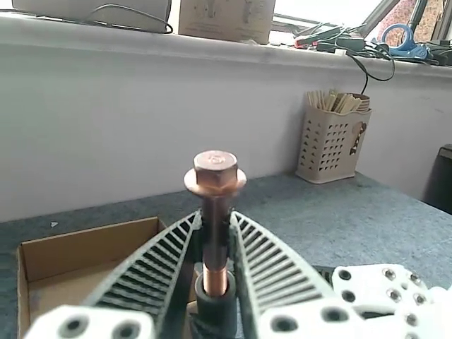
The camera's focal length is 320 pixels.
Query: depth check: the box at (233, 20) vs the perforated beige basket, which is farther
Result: The perforated beige basket.
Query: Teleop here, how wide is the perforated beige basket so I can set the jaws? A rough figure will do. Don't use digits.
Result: Five inches.
